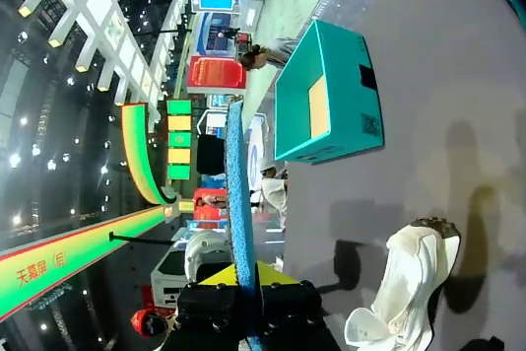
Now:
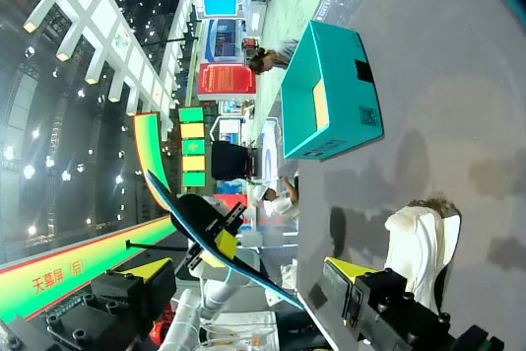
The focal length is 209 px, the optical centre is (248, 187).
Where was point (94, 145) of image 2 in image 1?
[80, 134]
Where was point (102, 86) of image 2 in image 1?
[92, 74]
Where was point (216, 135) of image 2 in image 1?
[203, 129]
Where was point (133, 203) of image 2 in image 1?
[117, 194]
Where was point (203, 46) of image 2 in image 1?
[195, 39]
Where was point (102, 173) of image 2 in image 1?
[88, 163]
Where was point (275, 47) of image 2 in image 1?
[270, 45]
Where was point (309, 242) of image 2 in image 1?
[299, 245]
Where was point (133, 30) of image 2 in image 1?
[127, 19]
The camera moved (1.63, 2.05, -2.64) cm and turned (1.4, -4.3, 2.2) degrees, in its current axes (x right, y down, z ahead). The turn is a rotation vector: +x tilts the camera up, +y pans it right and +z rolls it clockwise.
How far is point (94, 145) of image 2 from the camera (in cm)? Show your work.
Match in image 1: (80, 134)
Lens distortion: too large to triangulate
Depth by eye: about 513.1 cm
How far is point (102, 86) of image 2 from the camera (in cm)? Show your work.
Match in image 1: (92, 74)
Lens distortion: too large to triangulate
Depth by eye: about 489.2 cm
